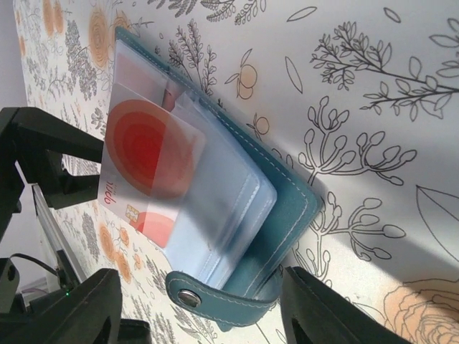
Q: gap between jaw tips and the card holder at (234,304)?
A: The fingertips are 2.9 cm from the card holder at (234,304).
